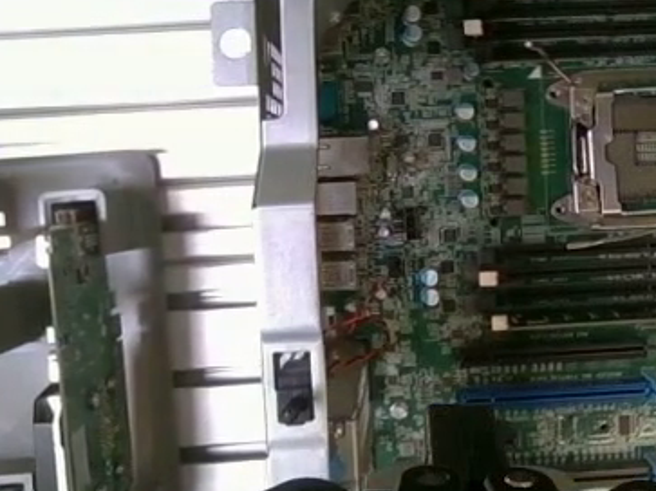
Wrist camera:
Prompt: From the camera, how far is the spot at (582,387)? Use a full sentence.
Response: In this image, the depth of the spot at (582,387) is roughly 33.2 cm.

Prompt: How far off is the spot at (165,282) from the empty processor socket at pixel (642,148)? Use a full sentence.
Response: From the empty processor socket at pixel (642,148) to the spot at (165,282) it is 24.4 cm.

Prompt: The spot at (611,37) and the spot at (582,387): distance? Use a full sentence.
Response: The segment joining the spot at (611,37) and the spot at (582,387) has a length of 16.8 cm.

